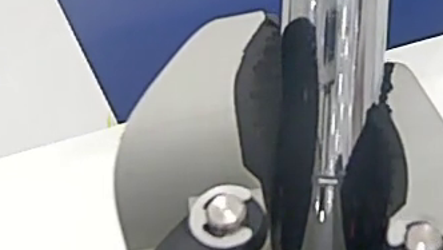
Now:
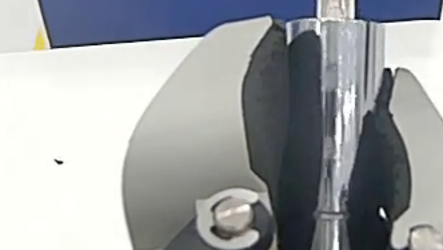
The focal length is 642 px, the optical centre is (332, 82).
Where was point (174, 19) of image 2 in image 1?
hidden
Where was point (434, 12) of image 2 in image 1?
out of view
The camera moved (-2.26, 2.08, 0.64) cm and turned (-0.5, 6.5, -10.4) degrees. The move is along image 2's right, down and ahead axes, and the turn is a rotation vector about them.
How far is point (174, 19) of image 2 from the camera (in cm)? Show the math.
Same point in image 1: hidden, so can't triangulate
Depth ≈ 62.4 cm
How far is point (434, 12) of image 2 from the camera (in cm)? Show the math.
Same point in image 1: out of view, so can't triangulate
Depth ≈ 66.1 cm
